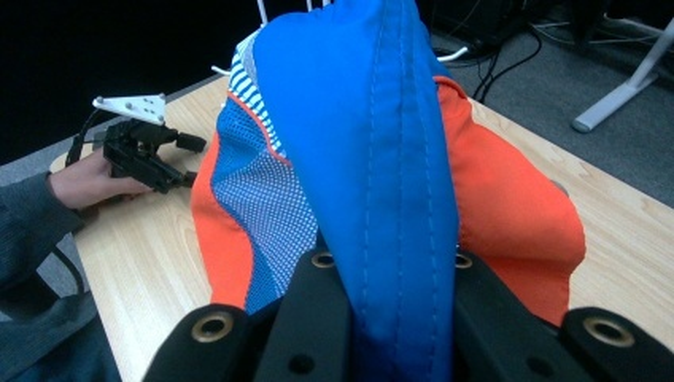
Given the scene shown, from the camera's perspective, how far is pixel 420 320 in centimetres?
6.6

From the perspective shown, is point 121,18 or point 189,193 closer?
point 189,193

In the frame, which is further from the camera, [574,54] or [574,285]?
[574,54]

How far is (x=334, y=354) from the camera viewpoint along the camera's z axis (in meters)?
0.053

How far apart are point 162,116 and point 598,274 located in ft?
1.744

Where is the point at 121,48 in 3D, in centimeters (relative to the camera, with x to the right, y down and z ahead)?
(-84.7, -56.0, 135.3)

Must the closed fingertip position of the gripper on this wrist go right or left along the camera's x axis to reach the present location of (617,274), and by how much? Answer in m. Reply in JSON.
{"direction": "right", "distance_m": 0.299}

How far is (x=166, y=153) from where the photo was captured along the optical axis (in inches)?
21.57

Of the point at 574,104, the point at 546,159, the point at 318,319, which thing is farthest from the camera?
the point at 574,104

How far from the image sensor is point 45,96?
130.9cm

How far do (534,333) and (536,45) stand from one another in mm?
2014

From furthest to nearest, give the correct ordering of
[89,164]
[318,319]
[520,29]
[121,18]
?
[520,29] > [121,18] > [89,164] > [318,319]

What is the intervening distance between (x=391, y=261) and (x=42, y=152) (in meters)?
1.843

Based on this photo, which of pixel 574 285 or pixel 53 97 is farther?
pixel 53 97

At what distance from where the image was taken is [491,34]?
1.638 meters

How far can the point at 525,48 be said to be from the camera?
1672mm

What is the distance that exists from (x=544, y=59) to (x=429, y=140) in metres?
1.892

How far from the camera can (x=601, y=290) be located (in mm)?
366

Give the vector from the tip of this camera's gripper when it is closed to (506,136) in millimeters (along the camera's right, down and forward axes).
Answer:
(244, -88, 401)

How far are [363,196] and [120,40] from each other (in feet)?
5.343

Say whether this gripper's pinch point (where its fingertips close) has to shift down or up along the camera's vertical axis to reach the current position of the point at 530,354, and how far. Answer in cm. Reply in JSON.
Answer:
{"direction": "down", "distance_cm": 1.8}

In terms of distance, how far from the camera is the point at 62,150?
1440mm

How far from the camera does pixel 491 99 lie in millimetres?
1462

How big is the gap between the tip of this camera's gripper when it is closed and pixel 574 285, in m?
0.372

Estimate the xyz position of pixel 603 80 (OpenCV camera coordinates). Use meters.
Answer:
(1.152, -0.475, 1.479)

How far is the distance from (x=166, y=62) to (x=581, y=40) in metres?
1.754

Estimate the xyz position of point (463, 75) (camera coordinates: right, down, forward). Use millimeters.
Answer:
(584, -528, 1583)
